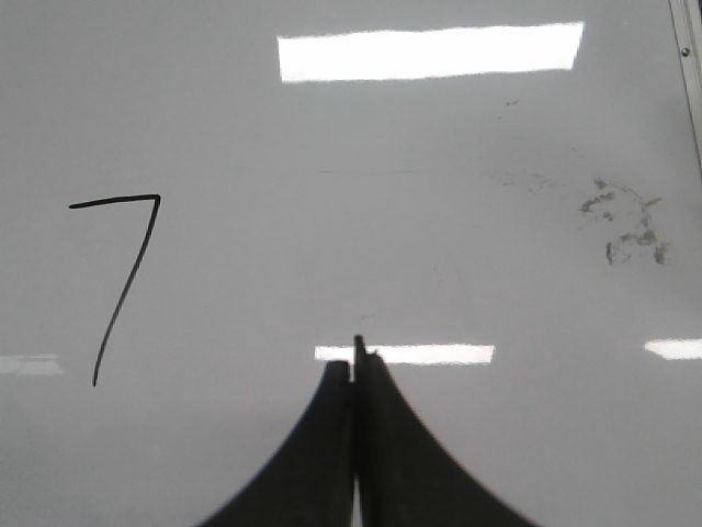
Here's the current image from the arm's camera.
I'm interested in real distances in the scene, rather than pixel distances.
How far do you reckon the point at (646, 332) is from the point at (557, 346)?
2.2 inches

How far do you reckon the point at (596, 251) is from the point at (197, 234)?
10.1 inches

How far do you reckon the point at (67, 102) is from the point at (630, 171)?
15.0 inches

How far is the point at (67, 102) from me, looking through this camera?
14.8 inches

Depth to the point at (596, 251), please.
13.6 inches

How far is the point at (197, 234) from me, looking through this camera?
13.9 inches

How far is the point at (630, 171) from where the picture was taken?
14.1 inches

